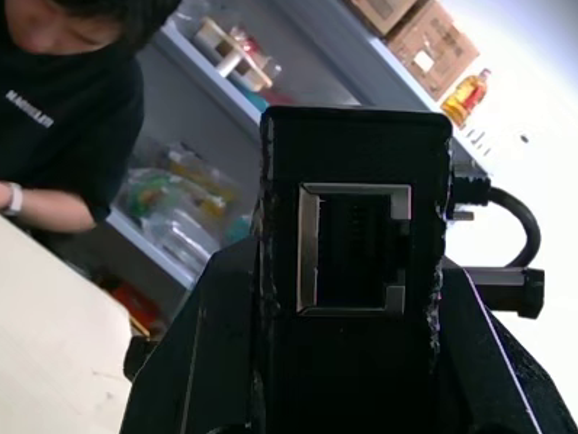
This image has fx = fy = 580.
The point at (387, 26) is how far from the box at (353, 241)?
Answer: 168.3 centimetres
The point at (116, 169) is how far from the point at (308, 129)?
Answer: 90.6 centimetres
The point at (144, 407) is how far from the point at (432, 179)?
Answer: 4.5 centimetres
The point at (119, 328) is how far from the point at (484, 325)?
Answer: 73.1 centimetres
